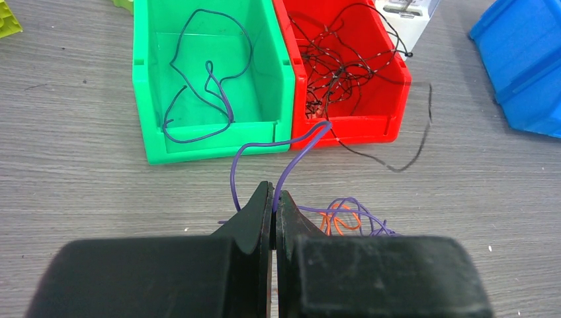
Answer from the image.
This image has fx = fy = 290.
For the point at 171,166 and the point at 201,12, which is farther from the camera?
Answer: point at 201,12
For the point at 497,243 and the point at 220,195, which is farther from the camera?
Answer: point at 497,243
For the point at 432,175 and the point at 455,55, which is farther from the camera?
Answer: point at 455,55
